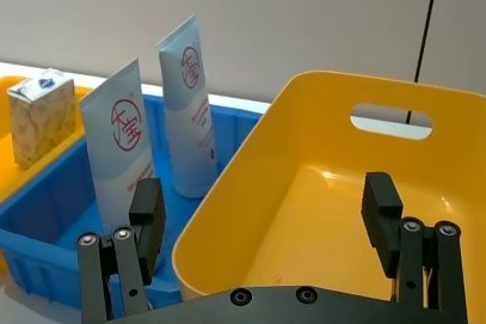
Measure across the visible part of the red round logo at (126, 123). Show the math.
True span ≈ 3.5 cm
Edges: (126, 101), (126, 151)
Apparent span = 151 − 101 = 50 px
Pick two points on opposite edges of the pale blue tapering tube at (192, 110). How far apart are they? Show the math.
True span ≈ 4.1 cm
Edges: (165, 114), (209, 108)
Apparent span = √((209 − 165)² + (114 − 108)²) = 44 px
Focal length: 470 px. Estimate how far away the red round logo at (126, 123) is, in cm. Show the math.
Distance = focal length × true span ÷ apparent span = 470 × 3.5 ÷ 50 = 32.9 cm
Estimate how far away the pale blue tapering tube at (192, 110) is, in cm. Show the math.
Distance = focal length × true span ÷ apparent span = 470 × 4.1 ÷ 44 = 43.8 cm
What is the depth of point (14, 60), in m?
0.76
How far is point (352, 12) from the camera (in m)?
0.54
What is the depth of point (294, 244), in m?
0.41
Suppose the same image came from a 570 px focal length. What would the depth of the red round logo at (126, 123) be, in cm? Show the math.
Distance = focal length × true span ÷ apparent span = 570 × 3.5 ÷ 50 = 39.9 cm
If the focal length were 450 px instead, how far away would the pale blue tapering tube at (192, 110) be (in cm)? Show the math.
Distance = focal length × true span ÷ apparent span = 450 × 4.1 ÷ 44 = 41.9 cm
